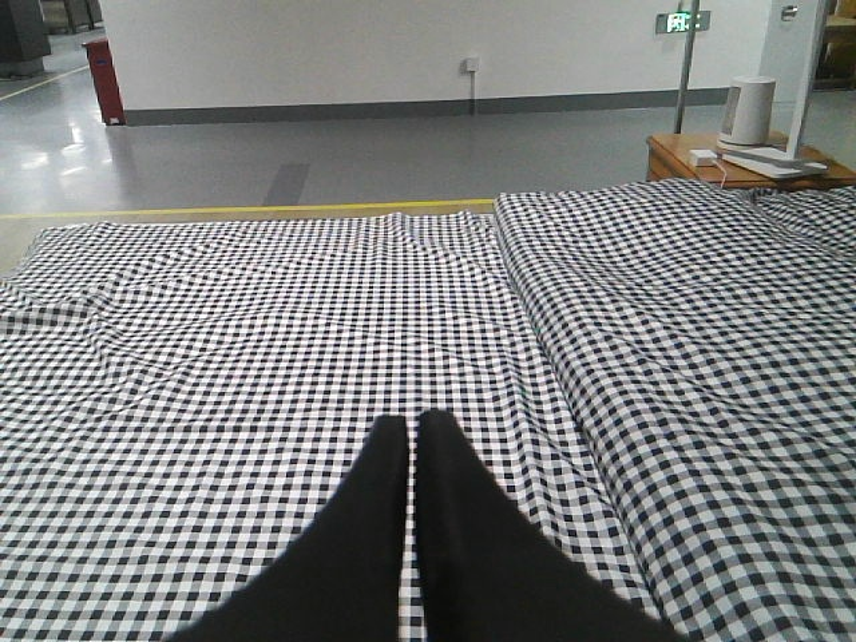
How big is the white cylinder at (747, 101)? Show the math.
Real size ≈ 18.4 cm
Edge pixels: (742, 144), (751, 76)
Apparent size = √((751 − 742)² + (144 − 76)²) = 69 px
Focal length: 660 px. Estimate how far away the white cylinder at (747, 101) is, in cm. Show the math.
Distance from the camera = focal length × real size ÷ apparent size = 660 × 18.4 ÷ 69 = 176.0 cm
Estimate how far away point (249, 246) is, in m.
1.392
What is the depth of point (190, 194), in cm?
346.1
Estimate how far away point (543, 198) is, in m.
1.401
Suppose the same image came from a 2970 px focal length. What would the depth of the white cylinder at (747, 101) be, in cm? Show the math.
Distance from the camera = focal length × real size ÷ apparent size = 2970 × 18.4 ÷ 69 = 792.0 cm
